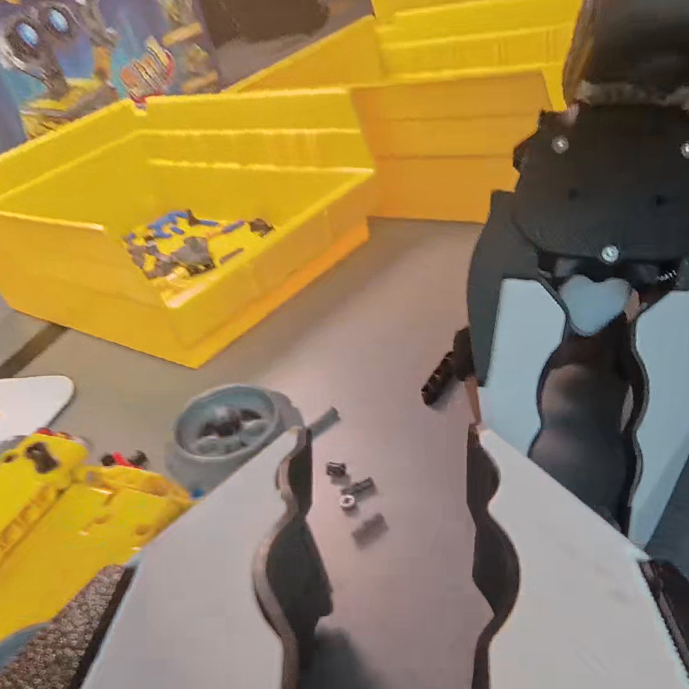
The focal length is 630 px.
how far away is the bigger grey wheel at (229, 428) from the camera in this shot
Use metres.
0.176 m
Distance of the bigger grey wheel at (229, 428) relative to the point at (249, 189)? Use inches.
18.0 in
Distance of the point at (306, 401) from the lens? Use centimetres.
36.9 cm
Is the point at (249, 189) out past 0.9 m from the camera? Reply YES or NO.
NO
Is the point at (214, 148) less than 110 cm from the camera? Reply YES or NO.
YES
